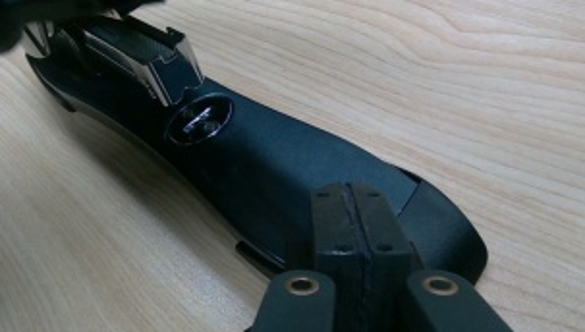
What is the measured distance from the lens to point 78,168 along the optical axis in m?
0.182

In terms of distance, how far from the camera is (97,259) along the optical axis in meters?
0.148

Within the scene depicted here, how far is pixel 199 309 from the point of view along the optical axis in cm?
12.6

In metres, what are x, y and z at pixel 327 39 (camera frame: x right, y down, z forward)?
(0.017, -0.061, 0.207)

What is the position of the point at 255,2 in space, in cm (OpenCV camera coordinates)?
(-2.1, -9.3, 24.6)

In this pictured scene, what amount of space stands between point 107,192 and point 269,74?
8.7 cm

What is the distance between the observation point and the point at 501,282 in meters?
0.112

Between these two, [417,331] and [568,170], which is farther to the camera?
[568,170]

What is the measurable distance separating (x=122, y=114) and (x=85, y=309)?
76mm

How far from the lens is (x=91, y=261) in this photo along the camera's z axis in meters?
0.148

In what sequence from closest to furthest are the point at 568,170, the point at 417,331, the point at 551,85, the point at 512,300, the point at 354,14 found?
1. the point at 417,331
2. the point at 512,300
3. the point at 568,170
4. the point at 551,85
5. the point at 354,14

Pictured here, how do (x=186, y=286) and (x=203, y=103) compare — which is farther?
(x=203, y=103)

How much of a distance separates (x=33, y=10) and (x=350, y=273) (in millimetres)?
69

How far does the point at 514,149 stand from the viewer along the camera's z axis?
0.140 meters

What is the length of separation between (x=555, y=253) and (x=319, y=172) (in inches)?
2.82

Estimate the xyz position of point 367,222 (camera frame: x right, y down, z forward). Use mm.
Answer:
(15, 11, 81)

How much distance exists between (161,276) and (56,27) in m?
0.120

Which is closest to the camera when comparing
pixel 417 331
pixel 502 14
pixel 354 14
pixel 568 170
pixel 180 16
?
pixel 417 331

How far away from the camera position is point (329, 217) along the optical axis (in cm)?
8.4

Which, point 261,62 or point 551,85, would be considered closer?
point 551,85

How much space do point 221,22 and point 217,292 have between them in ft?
0.538

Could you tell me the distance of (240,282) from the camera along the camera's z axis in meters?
0.130

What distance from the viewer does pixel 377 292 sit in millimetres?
72
